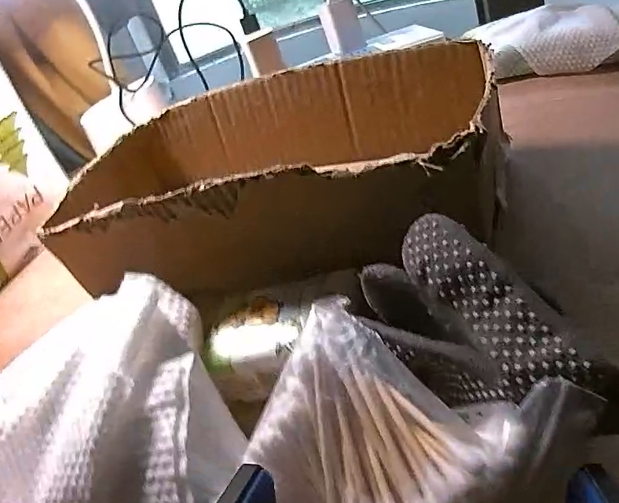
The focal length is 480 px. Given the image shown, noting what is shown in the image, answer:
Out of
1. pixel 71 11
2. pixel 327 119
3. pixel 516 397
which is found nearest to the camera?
pixel 516 397

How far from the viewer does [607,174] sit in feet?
0.720

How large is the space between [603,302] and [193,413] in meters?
0.158

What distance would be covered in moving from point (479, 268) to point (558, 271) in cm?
8.7

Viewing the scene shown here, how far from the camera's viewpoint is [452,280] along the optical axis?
0.411ft

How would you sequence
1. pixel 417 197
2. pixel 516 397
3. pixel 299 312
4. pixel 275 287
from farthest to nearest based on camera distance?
pixel 275 287 > pixel 299 312 > pixel 417 197 > pixel 516 397

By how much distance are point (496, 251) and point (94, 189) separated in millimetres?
268

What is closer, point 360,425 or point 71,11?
point 360,425

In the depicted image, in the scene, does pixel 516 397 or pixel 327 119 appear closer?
pixel 516 397

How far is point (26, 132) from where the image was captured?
1.315 feet

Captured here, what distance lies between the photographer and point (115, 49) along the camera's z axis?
0.470 m

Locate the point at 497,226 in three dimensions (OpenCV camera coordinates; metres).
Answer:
(0.087, -0.013, 0.215)

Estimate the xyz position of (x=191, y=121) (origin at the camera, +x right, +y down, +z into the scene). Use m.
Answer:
(-0.088, -0.095, 0.336)

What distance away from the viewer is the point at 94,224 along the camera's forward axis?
0.772 feet

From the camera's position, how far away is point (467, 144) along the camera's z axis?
15.1cm

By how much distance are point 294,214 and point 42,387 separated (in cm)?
12.8

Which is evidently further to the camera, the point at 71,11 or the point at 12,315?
the point at 71,11

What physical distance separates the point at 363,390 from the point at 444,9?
1960 mm

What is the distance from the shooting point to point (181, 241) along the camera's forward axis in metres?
0.222

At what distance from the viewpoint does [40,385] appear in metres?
0.179

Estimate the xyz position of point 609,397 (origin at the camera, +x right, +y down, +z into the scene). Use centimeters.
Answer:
(6.8, 3.2, 9.2)

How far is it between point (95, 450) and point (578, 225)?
22.1 centimetres

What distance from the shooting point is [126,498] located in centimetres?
14.0
